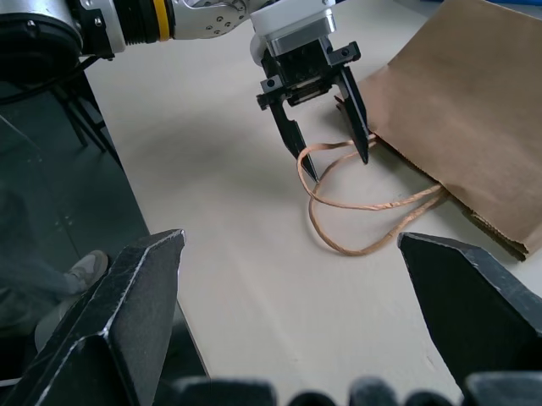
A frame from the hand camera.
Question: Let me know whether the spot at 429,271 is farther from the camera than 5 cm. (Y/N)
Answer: Y

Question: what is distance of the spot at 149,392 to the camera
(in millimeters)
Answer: 69

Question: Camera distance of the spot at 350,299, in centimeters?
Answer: 21.4

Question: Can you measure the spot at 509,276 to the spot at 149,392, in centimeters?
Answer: 7.8

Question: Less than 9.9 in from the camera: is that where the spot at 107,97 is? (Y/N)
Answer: N

